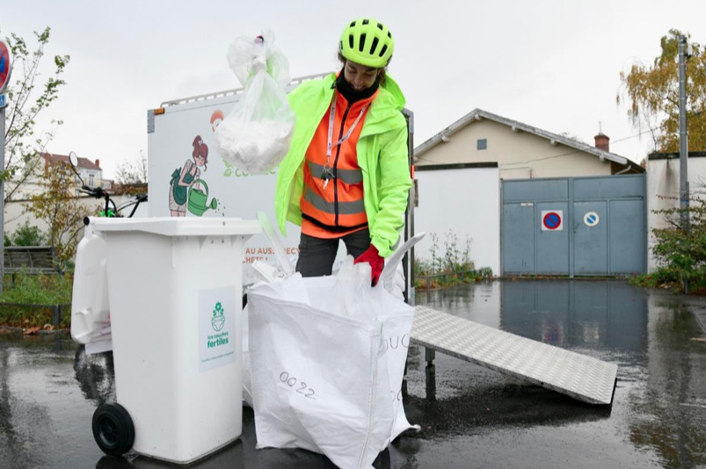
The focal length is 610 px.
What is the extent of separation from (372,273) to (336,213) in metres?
0.60

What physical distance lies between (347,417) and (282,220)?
119 cm

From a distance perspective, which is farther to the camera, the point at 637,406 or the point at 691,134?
the point at 691,134

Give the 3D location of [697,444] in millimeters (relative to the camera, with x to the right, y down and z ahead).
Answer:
(1854, 1134, 3348)

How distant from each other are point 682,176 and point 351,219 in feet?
45.4

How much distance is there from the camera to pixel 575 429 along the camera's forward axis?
3.62 meters

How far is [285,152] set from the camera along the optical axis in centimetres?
303

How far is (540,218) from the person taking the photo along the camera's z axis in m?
17.0

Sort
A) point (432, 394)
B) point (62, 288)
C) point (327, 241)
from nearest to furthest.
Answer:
point (327, 241), point (432, 394), point (62, 288)

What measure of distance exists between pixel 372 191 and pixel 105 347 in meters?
2.44

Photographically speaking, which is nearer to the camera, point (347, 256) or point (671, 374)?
point (347, 256)

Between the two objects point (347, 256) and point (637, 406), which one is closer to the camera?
point (347, 256)

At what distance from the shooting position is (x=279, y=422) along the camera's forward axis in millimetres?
3107

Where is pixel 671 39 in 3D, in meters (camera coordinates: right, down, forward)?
(15.38, -9.42, 30.38)

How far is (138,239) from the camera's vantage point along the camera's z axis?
296cm

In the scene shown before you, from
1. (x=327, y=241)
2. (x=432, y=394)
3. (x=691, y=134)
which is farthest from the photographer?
(x=691, y=134)

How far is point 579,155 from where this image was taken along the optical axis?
69.6ft

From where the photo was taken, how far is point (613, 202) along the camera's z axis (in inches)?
645

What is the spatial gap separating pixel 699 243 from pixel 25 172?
477 inches

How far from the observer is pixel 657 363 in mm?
5474

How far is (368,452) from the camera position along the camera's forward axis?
2781mm

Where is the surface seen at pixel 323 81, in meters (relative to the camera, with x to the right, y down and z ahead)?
(-0.17, -0.87, 3.48)

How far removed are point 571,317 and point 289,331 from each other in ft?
22.1
